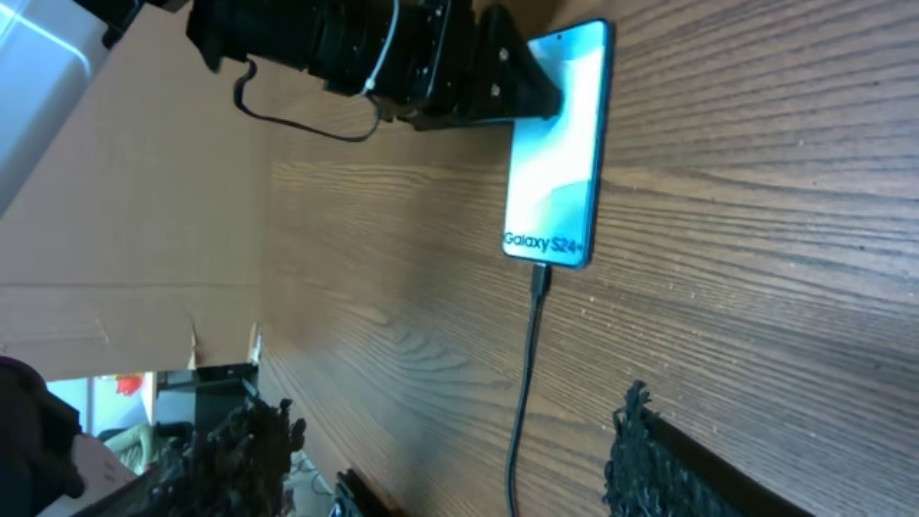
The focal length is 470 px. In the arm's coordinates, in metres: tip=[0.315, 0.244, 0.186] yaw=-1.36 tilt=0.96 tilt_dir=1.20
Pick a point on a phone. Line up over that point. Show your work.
Phone: at (556, 144)
Going straight down, the gripper lands at: (775, 342)
Error right in the image ≈ -0.125 m
Error up in the image ≈ 0.121 m
Image right, in the arm's axes = (cos(yaw), sin(yaw)) = (cos(-1.36), sin(-1.36)) = (0.209, -0.978)
Image up, in the arm's axes = (-sin(yaw), cos(yaw)) = (0.978, 0.209)
Move = error right × image right + error up × image up = -0.125 × (0.209, -0.978) + 0.121 × (0.978, 0.209) = (0.092, 0.148) m
Target = tip + move = (0.315, 0.244) + (0.092, 0.148) = (0.407, 0.392) m
Length of the move = √(0.092² + 0.148²) = 0.174 m
Lined up already (within 0.02 m)? 0.174 ≥ 0.02, so no
